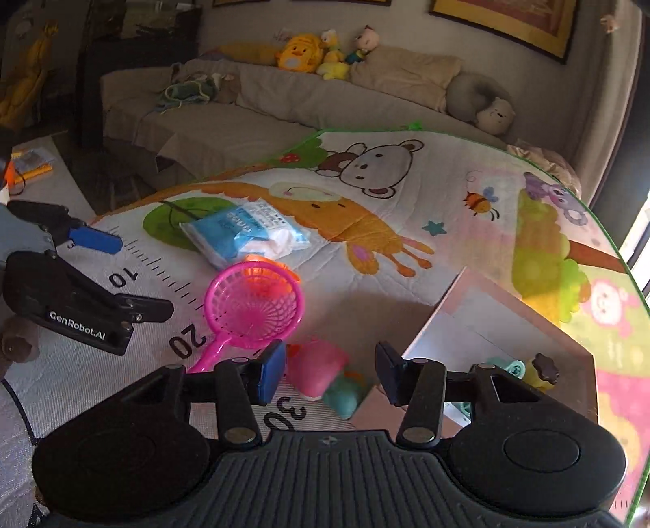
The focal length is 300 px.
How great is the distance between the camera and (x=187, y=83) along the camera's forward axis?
1.301 meters

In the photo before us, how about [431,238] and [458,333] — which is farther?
[431,238]

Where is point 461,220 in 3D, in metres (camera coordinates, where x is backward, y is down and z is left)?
(-0.518, -0.097, -0.244)

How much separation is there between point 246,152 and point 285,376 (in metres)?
0.844

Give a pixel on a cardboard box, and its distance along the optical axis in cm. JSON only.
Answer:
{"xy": [504, 321], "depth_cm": 29.4}

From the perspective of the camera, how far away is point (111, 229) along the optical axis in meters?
0.303

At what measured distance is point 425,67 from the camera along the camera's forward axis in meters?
1.075

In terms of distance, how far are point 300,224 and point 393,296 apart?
0.526 feet

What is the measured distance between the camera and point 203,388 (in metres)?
0.082

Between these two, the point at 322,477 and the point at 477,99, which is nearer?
the point at 322,477

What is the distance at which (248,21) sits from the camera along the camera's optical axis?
5.004ft

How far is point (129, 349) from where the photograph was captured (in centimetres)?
19.7

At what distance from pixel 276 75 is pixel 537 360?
169.3cm

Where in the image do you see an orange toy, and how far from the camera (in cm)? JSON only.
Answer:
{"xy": [268, 276], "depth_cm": 27.1}

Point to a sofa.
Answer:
(252,110)

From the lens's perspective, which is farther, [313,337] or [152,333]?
[313,337]

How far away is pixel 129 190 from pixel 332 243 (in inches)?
48.88

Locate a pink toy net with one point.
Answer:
[254, 303]

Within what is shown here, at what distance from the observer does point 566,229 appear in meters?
0.413

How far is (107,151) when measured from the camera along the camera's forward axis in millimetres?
1290

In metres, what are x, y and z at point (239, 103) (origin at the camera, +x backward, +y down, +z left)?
(-1.532, -1.002, 0.534)
